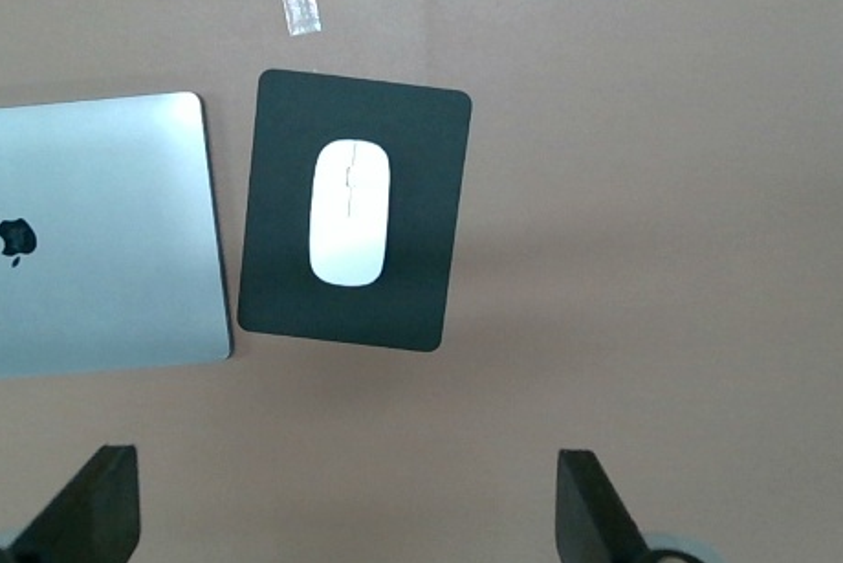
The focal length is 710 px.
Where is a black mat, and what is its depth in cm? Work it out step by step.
Pixel: (426, 134)
Endpoints: (336, 342), (367, 80)
Span in pixels = √((367 − 336)² + (342 − 80)²) = 264 px
True span ≈ 20.7 cm
Depth = focal length × true span / span in pixels = 710 × 20.7 / 264 = 55.7 cm
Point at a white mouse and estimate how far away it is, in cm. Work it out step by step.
Pixel: (350, 215)
Endpoints: (344, 284), (354, 140)
Span in pixels = √((354 − 344)² + (284 − 140)²) = 144 px
True span ≈ 11.3 cm
Depth = focal length × true span / span in pixels = 710 × 11.3 / 144 = 55.7 cm
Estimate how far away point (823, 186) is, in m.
0.547
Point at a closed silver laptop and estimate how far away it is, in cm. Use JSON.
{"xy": [15, 237], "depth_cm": 54.5}
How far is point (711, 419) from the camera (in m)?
0.574
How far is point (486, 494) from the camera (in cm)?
58.3
